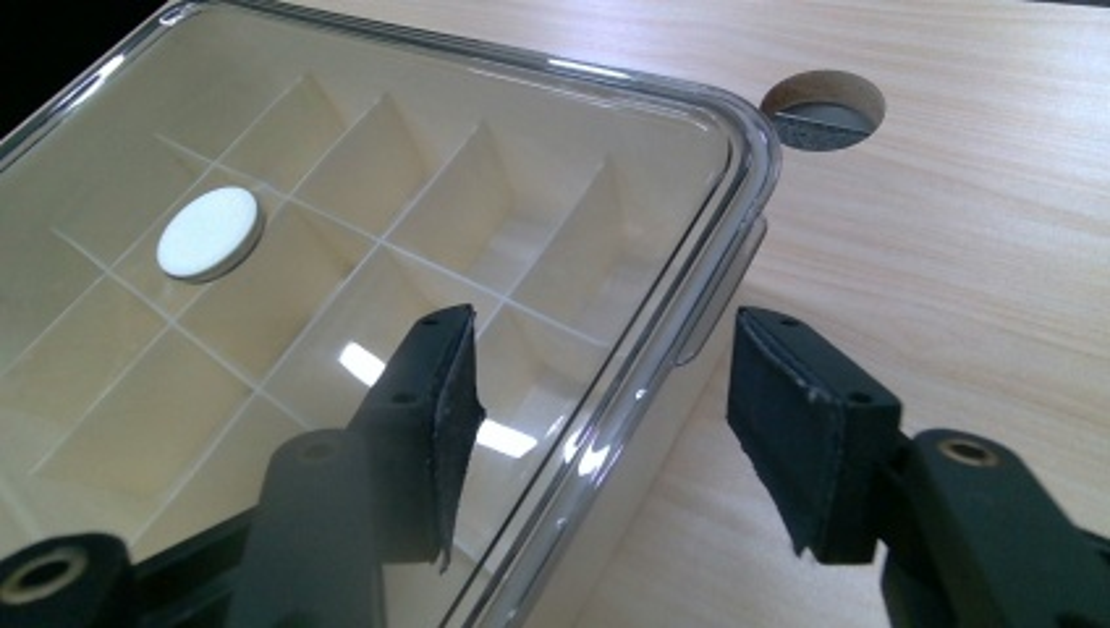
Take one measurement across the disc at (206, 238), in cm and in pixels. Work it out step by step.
True span ~ 3.4 cm
Opposite edges: (169, 276), (250, 195)
Span in the image = sqrt((250 - 169)**2 + (276 - 195)**2) = 115 px
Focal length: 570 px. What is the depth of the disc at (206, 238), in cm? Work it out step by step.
Depth = focal length * true span / span in the image = 570 * 3.4 / 115 = 16.9 cm
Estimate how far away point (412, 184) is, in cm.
26.4
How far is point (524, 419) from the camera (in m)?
0.206
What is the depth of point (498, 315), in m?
0.177
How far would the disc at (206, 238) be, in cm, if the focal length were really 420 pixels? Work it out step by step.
Depth = focal length * true span / span in the image = 420 * 3.4 / 115 = 12.4 cm
